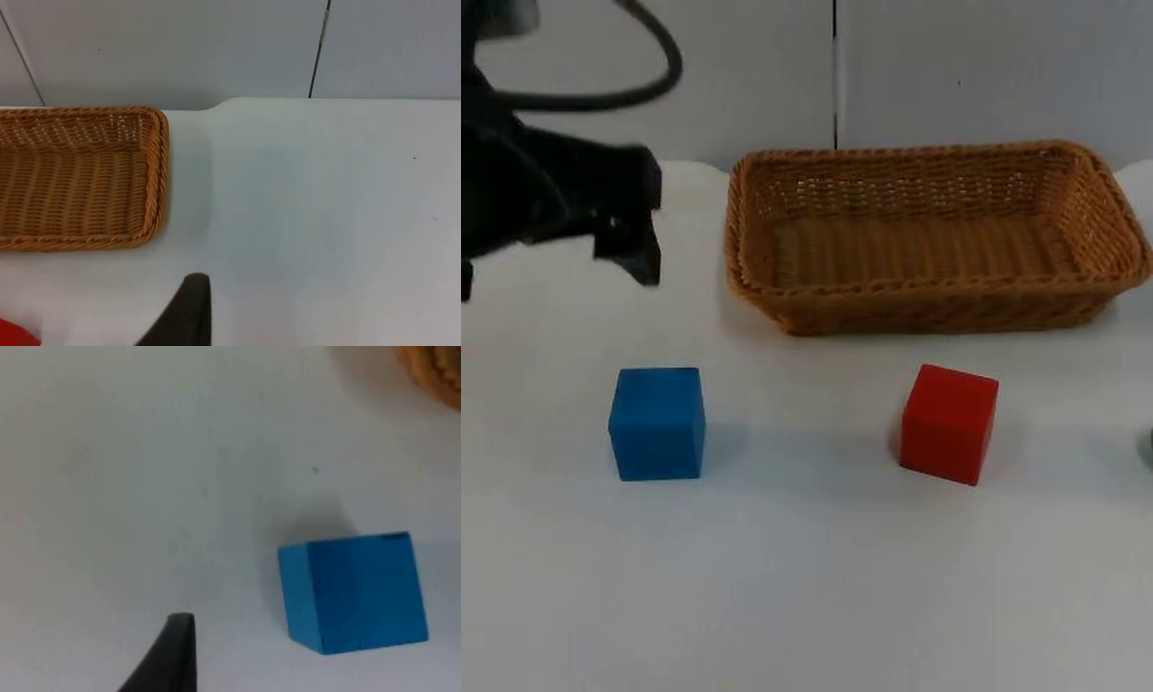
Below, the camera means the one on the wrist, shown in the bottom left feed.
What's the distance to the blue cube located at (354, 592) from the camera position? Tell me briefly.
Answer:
Somewhere near 8.1 inches.
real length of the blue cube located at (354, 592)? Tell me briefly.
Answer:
2.6 inches end to end.
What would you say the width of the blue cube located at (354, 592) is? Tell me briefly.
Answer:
Around 1.8 inches across.
